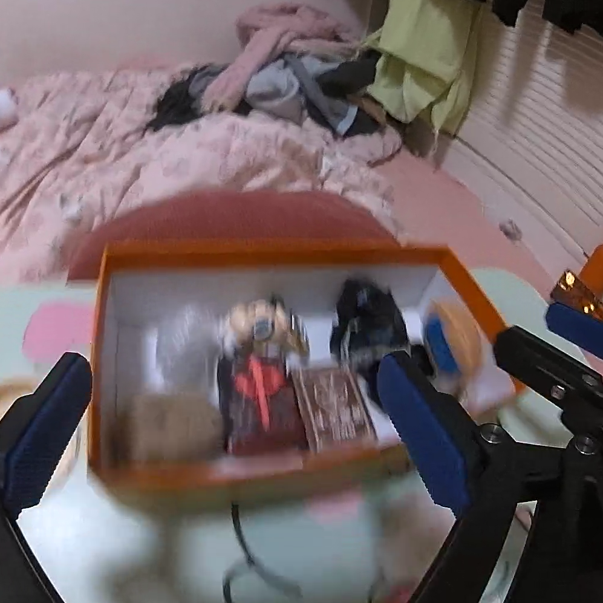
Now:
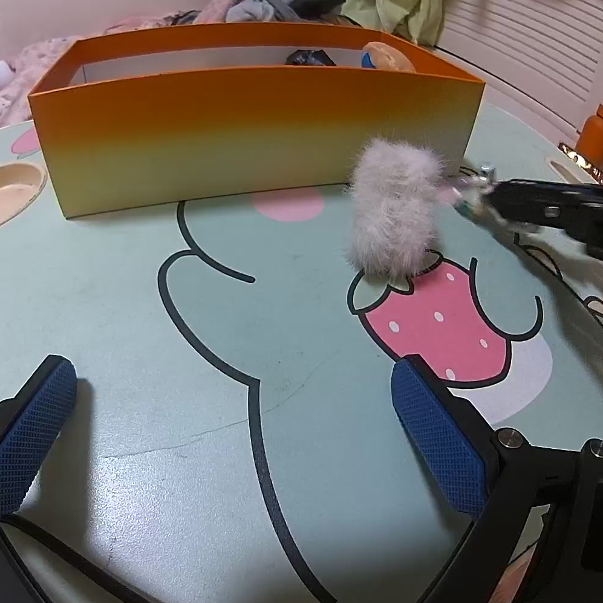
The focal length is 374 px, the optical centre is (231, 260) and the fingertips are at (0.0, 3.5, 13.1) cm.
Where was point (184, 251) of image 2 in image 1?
[244, 565]
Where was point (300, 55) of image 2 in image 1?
[362, 293]
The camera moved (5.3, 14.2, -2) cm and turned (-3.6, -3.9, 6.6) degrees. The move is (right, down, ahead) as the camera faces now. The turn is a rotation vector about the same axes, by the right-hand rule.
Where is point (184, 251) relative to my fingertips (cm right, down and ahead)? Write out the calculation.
In image 1: (244, 565)
Lens distortion: too large to triangulate
Estimated depth ≈ 16.4 cm
Right of the camera = (x - centre x) · depth / focal length = (184 - 231) · 16.4 / 374 = -2.1 cm
Down from the camera = (y - centre y) · depth / focal length = (251 - 260) · 16.4 / 374 = -0.4 cm
Offset = (right, down, depth) - fingertips = (-2.1, -0.4, 16.4) - (0.0, 3.5, 13.1) = (-2.1, -3.9, 3.3) cm
Is that point where the fingertips would close? no
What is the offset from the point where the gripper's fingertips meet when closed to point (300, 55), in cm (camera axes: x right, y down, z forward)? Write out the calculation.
In image 1: (362, 293)
Lens distortion: too large to triangulate
Estimated depth ≈ 23.8 cm
Right of the camera ≈ 5.0 cm
Down from the camera ≈ -14.8 cm
Offset = (right, down, depth) - fingertips = (5.0, -14.8, 23.8) - (0.0, 3.5, 13.1) = (5.0, -18.3, 10.7) cm
Is that point where the fingertips would close? no
